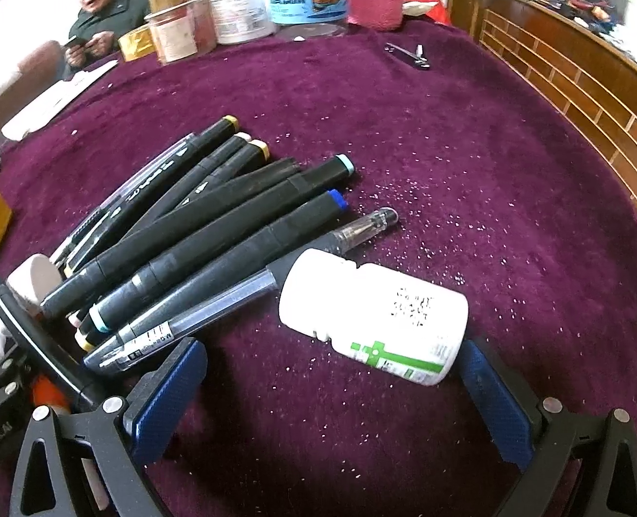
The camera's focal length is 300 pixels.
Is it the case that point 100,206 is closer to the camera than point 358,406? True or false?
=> False
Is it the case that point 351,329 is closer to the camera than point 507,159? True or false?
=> True
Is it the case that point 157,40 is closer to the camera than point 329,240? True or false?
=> False
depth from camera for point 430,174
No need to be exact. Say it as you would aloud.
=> Sixteen centimetres
